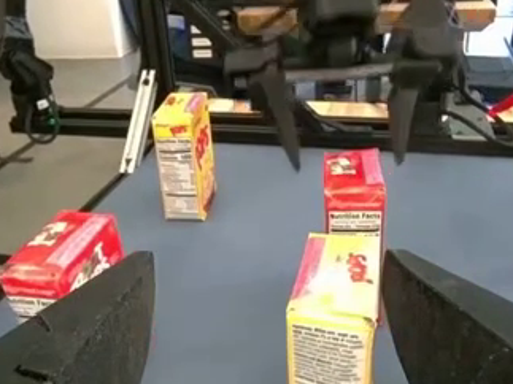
(1) As seen in the frame, on which horizontal side of the red cereal box at pixel <353, 175> are the fingertips?
Solution: left
(2) In the image, is the yellow box at pixel <335, 294> up or down from the red cereal box at pixel <353, 175>?
Solution: down
(3) Does forward motion of 31 cm put the gripper's fingertips on the far side of the point level with the red cereal box at pixel <353, 175>?
Solution: yes
(4) Is it true that advancing the gripper 5.1 cm would make its fingertips undershoot the yellow box at pixel <335, 294>?
Solution: yes
(5) Hey, the gripper's getting a bit close to the yellow box at pixel <335, 294> — which way should it scoot sideways to back off?
Solution: left
